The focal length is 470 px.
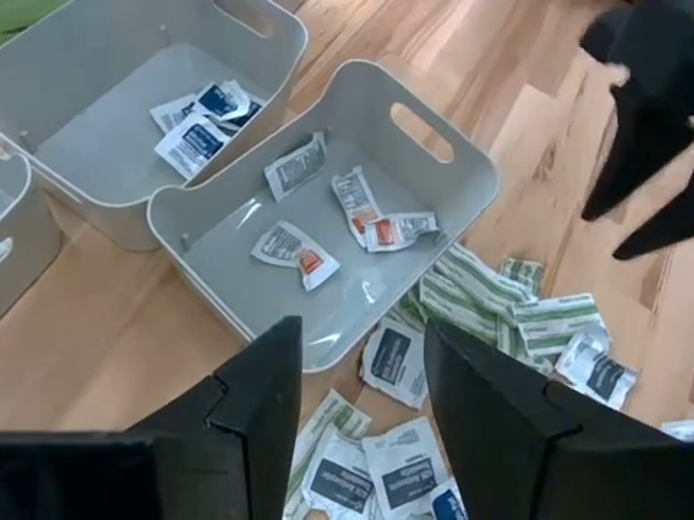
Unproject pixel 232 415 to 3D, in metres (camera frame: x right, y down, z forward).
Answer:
(-0.015, 0.021, 0.062)

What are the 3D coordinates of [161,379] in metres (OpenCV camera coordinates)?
(-0.118, 0.076, 0.291)

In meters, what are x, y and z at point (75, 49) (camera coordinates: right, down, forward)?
(-0.189, -0.147, 0.315)

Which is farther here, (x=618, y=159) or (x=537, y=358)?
(x=537, y=358)

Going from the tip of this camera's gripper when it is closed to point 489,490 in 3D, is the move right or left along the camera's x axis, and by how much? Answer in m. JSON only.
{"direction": "right", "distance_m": 0.019}

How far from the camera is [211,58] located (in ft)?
1.293

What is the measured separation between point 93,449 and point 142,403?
0.927ft

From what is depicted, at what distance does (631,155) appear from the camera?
0.267 m

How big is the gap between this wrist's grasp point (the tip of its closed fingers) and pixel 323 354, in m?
0.211

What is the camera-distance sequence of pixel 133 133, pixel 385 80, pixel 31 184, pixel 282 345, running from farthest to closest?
1. pixel 133 133
2. pixel 385 80
3. pixel 31 184
4. pixel 282 345

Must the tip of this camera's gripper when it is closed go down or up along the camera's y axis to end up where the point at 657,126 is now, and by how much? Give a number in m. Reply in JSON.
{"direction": "up", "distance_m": 0.091}

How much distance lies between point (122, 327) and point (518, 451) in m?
0.289

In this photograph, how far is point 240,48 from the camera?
37.2 centimetres

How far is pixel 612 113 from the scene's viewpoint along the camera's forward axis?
0.478m

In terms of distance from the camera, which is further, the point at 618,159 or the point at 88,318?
the point at 88,318

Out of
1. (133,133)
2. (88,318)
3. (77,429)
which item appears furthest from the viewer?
(133,133)

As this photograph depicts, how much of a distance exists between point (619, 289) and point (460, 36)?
28.5 centimetres

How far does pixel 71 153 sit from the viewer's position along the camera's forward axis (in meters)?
0.335

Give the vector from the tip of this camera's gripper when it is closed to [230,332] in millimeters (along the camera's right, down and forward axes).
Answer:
(-82, 29, 202)

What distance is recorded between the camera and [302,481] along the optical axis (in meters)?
0.283

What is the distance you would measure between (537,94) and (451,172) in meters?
0.196

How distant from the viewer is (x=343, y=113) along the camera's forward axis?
0.356 m

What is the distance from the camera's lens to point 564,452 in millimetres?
56

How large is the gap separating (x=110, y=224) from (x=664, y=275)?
0.433 metres

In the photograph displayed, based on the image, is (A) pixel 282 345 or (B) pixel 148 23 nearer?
(A) pixel 282 345

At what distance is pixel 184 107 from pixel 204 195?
11.1 cm

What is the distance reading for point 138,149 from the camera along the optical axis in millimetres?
349
